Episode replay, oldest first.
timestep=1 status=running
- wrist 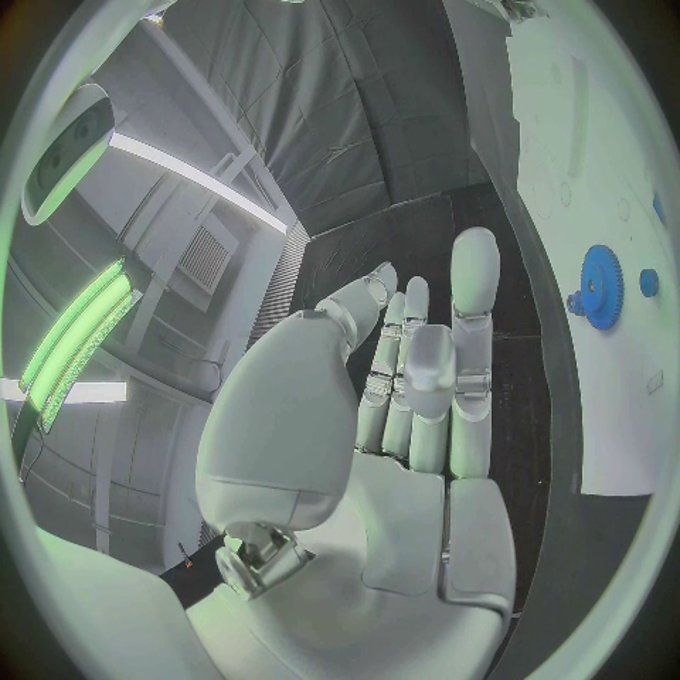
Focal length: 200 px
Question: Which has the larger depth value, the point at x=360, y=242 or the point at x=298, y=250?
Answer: The point at x=298, y=250 is the farther one.

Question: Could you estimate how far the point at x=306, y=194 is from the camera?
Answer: Looks like 4.0 ft.

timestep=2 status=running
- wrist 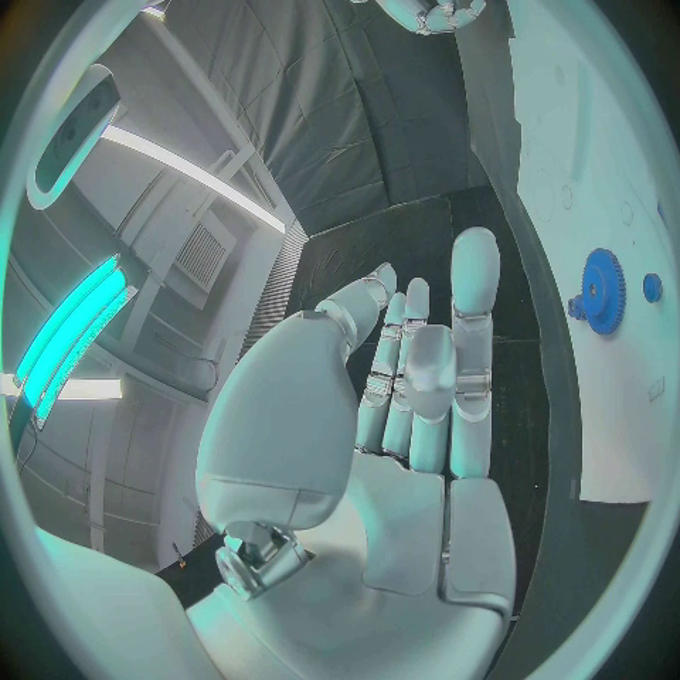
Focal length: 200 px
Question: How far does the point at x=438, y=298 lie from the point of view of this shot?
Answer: About 2.5 ft from the camera.

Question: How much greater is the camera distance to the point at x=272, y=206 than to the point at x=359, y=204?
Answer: 3.0 ft more distance.

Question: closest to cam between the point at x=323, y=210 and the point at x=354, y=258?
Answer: Pretty sure it's the point at x=354, y=258.

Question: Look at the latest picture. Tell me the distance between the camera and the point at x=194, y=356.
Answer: About 4.7 ft from the camera.

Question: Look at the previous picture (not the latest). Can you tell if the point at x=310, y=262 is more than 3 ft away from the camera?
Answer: yes

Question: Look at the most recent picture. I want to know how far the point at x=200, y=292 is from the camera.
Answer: 4.9 ft, roughly.

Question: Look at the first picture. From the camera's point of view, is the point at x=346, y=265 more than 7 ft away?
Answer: no

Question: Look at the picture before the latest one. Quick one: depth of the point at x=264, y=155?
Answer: I'd say 3.3 ft.

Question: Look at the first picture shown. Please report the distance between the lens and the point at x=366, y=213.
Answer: Roughly 4.0 ft from the viewpoint.

